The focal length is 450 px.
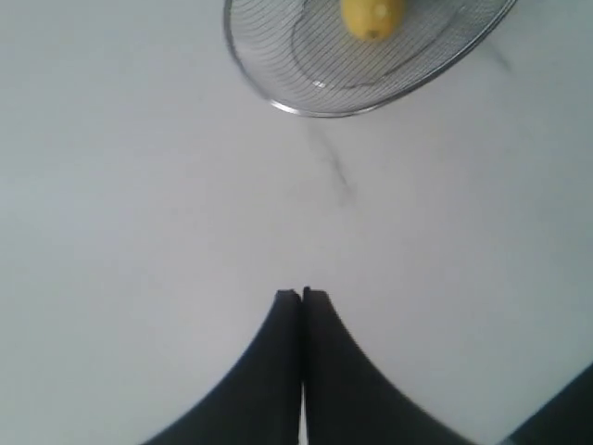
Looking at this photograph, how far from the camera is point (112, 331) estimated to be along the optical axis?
445 millimetres

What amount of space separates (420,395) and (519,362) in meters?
0.083

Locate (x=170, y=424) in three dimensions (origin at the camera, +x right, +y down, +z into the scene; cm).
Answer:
(-11.3, 20.0, 41.5)

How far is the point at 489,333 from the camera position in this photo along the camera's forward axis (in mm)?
378

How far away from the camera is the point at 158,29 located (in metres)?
0.504

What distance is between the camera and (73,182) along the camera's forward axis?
488 millimetres

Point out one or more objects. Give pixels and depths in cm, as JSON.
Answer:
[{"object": "basket", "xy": [315, 113], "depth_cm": 38.6}]

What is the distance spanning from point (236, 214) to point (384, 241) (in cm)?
14.4

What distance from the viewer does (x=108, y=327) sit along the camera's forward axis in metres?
0.447

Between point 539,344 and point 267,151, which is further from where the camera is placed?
point 267,151

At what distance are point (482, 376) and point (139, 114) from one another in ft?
1.349

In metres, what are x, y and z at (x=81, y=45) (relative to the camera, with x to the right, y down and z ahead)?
(-0.242, -0.176, 0.520)

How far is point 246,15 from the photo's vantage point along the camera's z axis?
43.4 cm

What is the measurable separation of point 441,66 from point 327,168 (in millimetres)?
135

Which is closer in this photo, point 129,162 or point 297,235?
point 297,235

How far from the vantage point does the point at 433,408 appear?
37.4 cm

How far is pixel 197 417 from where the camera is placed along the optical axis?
0.065m
